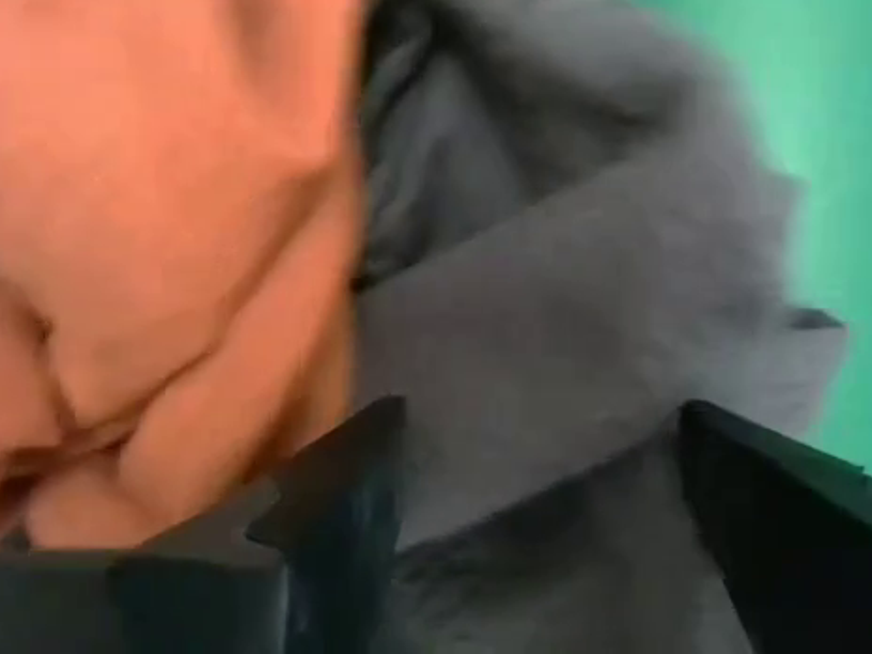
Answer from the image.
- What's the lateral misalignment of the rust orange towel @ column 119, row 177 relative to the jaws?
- Something like 6.5cm to the left.
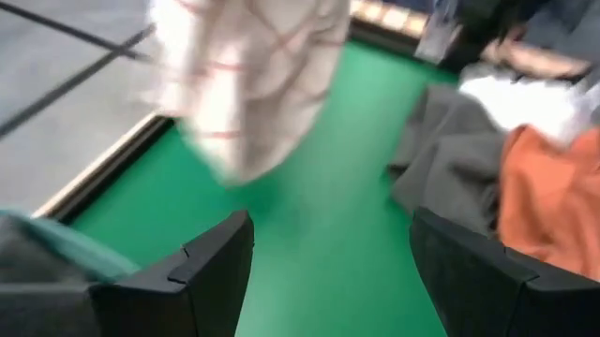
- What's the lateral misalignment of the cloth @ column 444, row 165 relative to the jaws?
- Something like 14.1cm to the right.
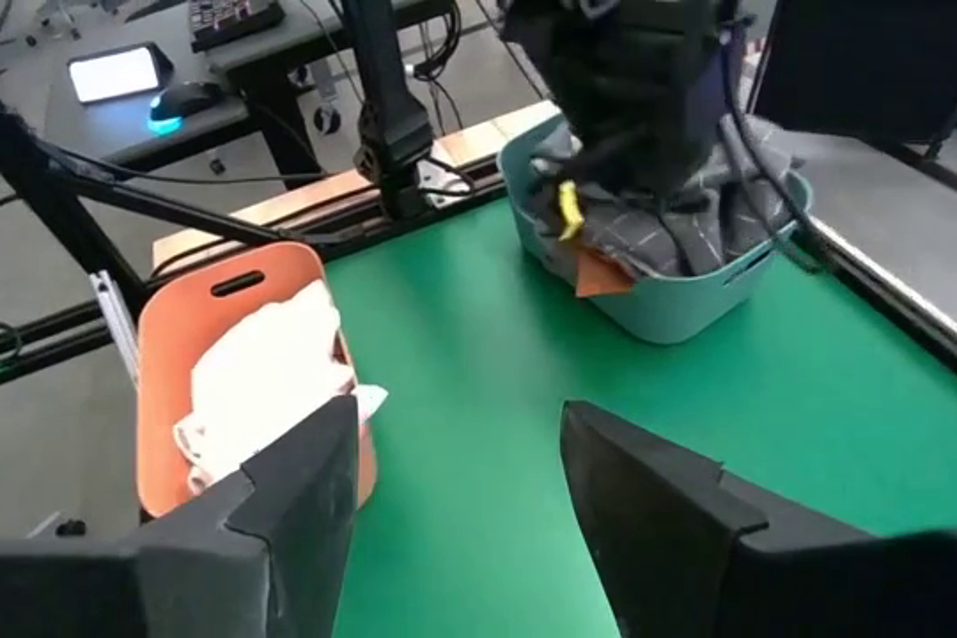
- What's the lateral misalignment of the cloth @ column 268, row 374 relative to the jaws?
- Something like 14.1cm to the left.
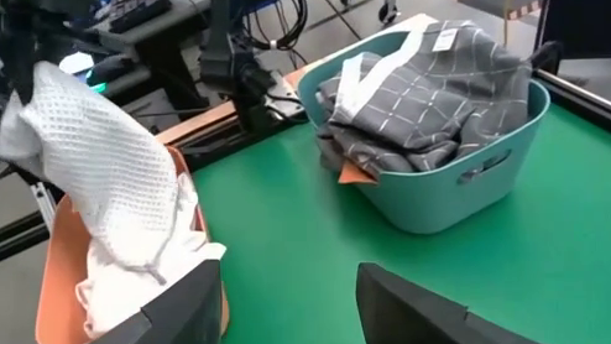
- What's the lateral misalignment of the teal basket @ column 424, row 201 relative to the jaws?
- Something like 16.8cm to the right.
